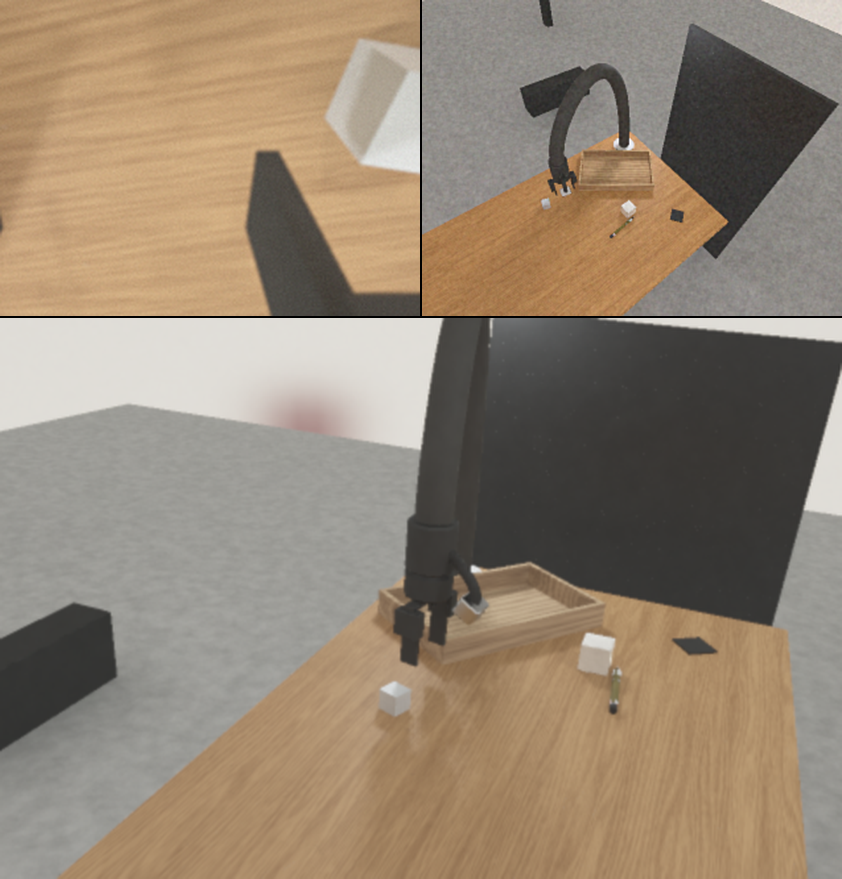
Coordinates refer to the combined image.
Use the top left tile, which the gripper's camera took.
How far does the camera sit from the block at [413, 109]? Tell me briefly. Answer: The depth is 4.0 in.
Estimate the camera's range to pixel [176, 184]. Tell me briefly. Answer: It's about 5.6 in away.
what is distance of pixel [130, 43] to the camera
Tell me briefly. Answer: Looks like 4.4 in.
